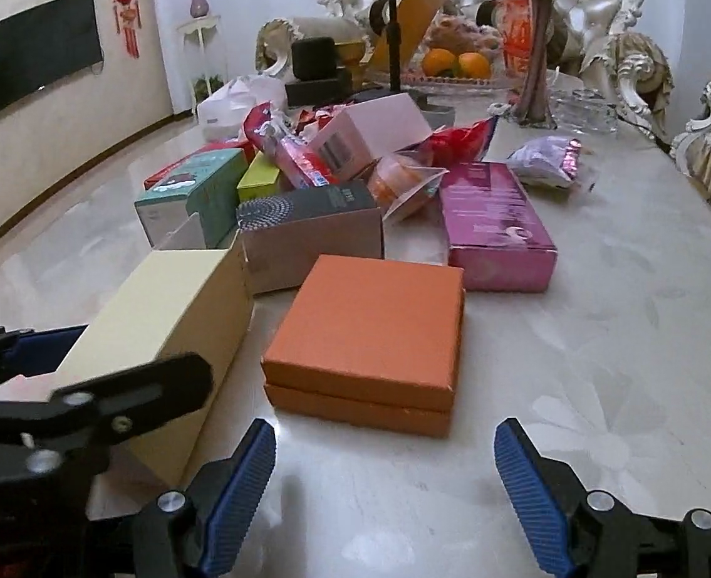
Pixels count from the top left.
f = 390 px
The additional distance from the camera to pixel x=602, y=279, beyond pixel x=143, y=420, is 10.8 cm.
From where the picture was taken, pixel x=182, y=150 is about 47.7 cm away.
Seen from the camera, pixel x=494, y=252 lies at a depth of 17.3 cm.
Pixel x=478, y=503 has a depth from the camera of 10.7 cm.
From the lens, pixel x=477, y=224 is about 18.8 cm away.
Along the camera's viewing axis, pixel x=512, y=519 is 10.0 cm out.
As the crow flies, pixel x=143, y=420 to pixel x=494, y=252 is 15.9 cm.
